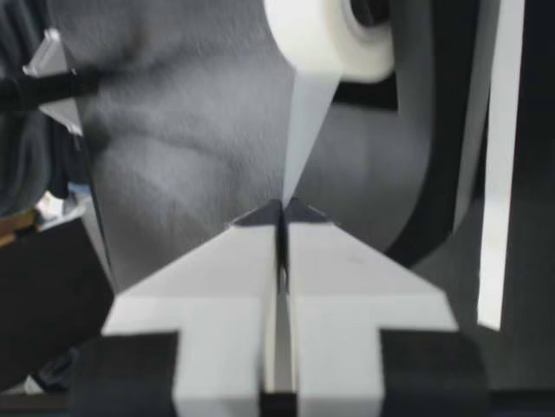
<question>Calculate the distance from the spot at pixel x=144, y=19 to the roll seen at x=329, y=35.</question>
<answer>0.195 metres</answer>
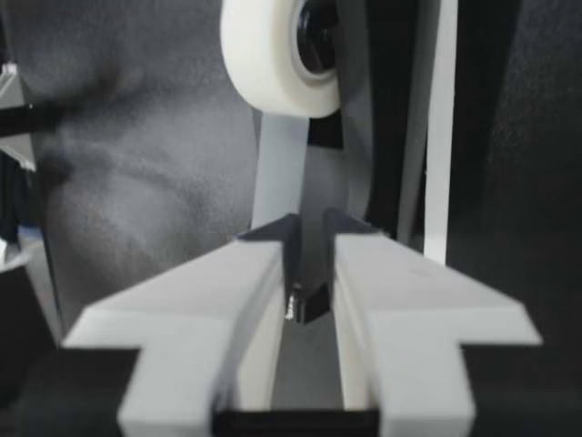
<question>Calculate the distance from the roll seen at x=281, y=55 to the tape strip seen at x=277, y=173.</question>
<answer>0.040 metres</answer>
